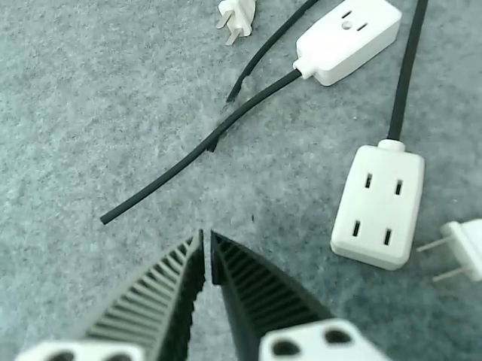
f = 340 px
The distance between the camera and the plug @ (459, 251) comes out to 13.8cm.
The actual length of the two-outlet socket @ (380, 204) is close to 5.7cm.
